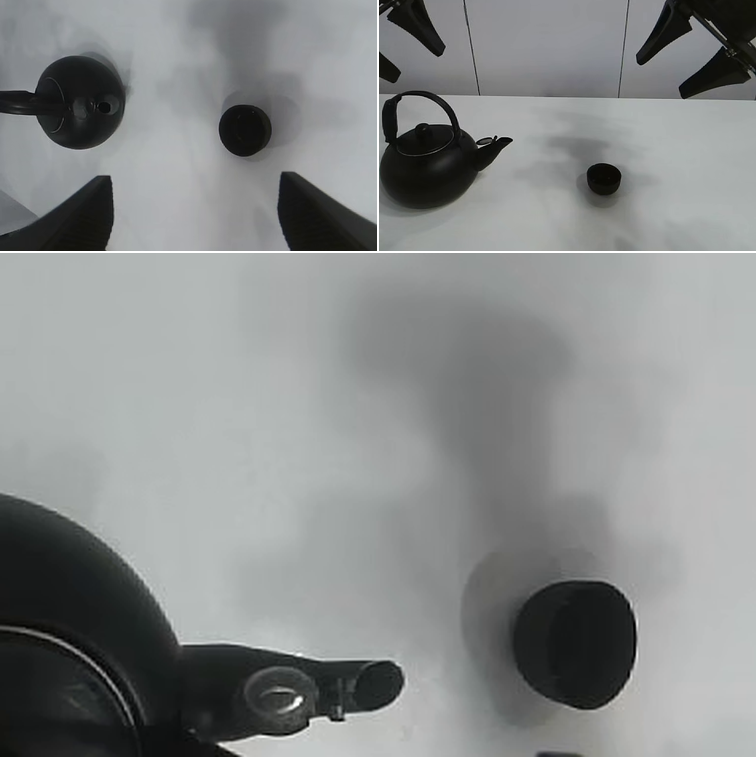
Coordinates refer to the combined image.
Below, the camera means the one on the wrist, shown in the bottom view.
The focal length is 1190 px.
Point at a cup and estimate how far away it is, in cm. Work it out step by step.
Pixel: (575, 641)
Edges: (510, 644), (637, 644)
Size in pixels = 637 - 510 = 127 px
True size: about 4.6 cm
Distance from the camera = focal length * true size / size in pixels = 1190 * 4.6 / 127 = 43.1 cm
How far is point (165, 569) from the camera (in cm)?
34.2
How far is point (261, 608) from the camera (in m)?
0.36
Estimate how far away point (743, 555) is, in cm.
47.2
